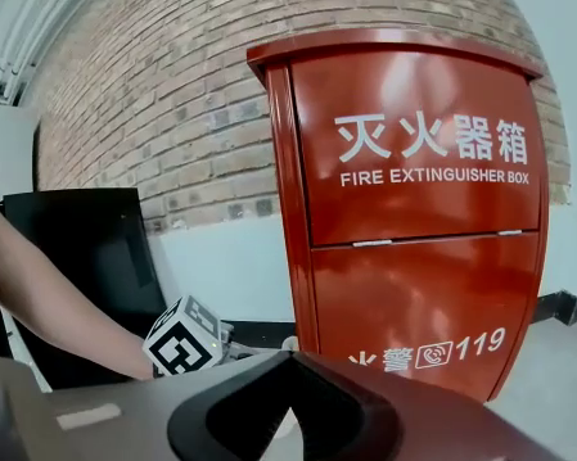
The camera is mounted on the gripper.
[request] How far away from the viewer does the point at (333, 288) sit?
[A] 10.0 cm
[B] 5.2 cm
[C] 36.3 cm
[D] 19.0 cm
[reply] [D] 19.0 cm
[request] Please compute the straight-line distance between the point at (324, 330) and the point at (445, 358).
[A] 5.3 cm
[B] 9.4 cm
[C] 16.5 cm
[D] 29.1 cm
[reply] [C] 16.5 cm
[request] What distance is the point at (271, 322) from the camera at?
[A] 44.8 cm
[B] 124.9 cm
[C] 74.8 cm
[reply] [A] 44.8 cm
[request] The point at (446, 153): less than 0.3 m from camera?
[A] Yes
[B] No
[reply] [A] Yes
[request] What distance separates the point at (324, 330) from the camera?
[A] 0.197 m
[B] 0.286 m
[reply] [A] 0.197 m
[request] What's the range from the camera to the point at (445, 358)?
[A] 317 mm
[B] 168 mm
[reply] [B] 168 mm
